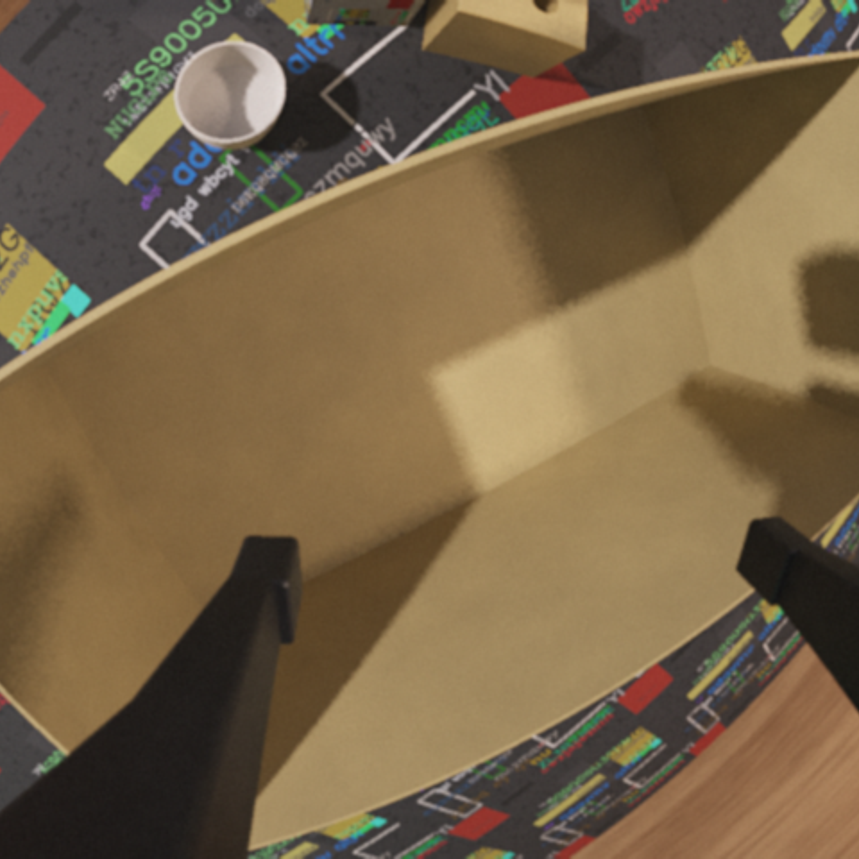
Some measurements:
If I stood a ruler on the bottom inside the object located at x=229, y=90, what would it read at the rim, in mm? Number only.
25
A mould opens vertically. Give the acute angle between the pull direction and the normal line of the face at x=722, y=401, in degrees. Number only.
90
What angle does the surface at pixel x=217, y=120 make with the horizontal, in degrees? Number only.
0
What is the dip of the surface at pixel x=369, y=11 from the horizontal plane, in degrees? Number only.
90
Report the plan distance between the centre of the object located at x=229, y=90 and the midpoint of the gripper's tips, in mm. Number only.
144
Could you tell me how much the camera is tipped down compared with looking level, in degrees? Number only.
65
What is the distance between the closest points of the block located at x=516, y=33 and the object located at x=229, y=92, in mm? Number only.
78
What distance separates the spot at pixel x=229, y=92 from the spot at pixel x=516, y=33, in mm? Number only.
136
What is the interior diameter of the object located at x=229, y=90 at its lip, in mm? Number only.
46
